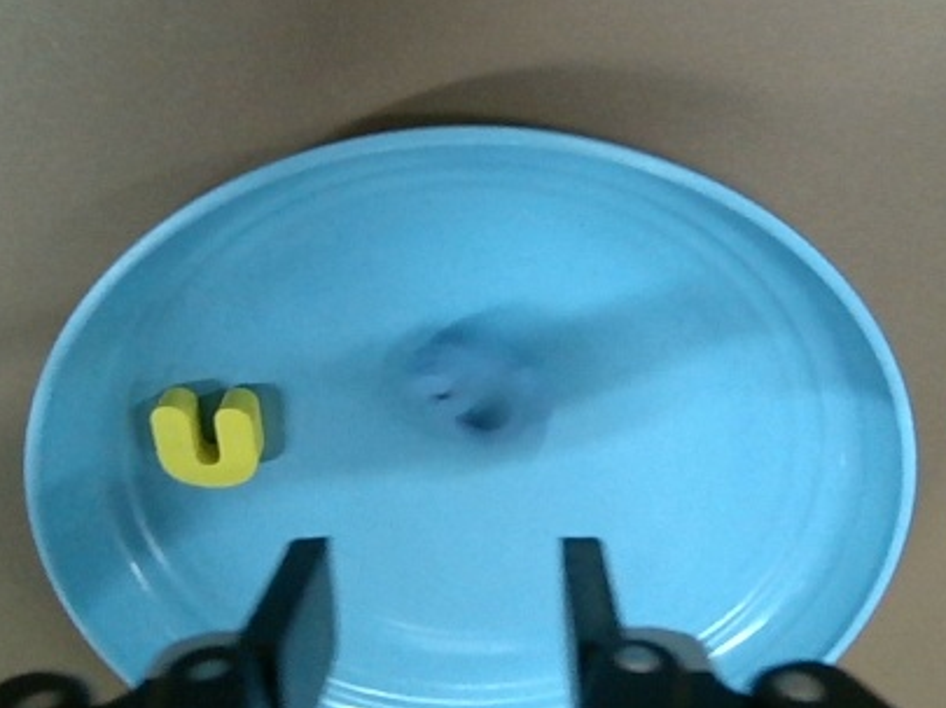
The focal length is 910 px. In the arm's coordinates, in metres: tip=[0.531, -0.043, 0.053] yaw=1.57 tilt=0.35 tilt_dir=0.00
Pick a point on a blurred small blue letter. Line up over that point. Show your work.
Blurred small blue letter: pixel (470, 386)
Where the gripper would land: (455, 404)
Offset right in the image ≈ 0.004 m
Offset up in the image ≈ 0.005 m
Image right, in the arm's axes = (cos(yaw), sin(yaw)) = (cos(1.57), sin(1.57)) = (0.001, 1.000)
Image up, in the arm's axes = (-sin(yaw), cos(yaw)) = (-1.000, 0.001)
Move = offset right × image right + offset up × image up = 0.004 × (0.001, 1.000) + 0.005 × (-1.000, 0.001) = (-0.005, 0.004) m
Goal = tip + move = (0.531, -0.043) + (-0.005, 0.004) = (0.526, -0.039) m
Distance to move = √((-0.005)² + 0.004²) = 0.006 m
Lined up to begin with (within 0.02 m)? 0.006 < 0.02, so yes
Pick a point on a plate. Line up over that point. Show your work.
Plate: pixel (734, 365)
Where the gripper would land: (455, 404)
Offset right in the image ≈ 0.064 m
Offset up in the image ≈ 0.010 m
Image right, in the arm's axes = (cos(yaw), sin(yaw)) = (cos(1.57), sin(1.57)) = (0.001, 1.000)
Image up, in the arm's axes = (-sin(yaw), cos(yaw)) = (-1.000, 0.001)
Move = offset right × image right + offset up × image up = 0.064 × (0.001, 1.000) + 0.010 × (-1.000, 0.001) = (-0.010, 0.064) m
Goal = tip + move = (0.531, -0.043) + (-0.010, 0.064) = (0.521, 0.021) m
Distance to move = √((-0.010)² + 0.064²) = 0.065 m
Lined up to begin with (within 0.02 m)? 0.065 ≥ 0.02, so no
